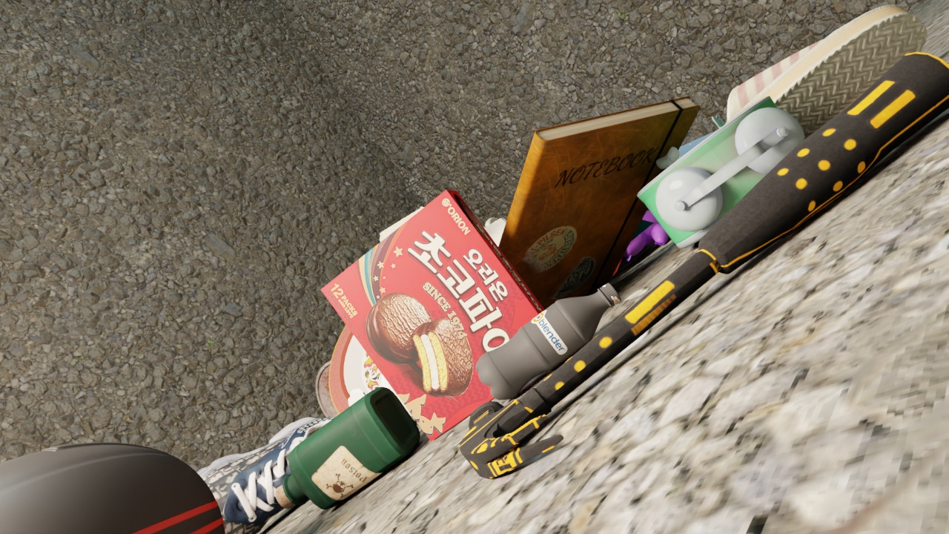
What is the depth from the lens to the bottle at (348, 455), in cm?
58.3
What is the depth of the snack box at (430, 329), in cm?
55.3
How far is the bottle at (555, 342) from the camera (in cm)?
46.8
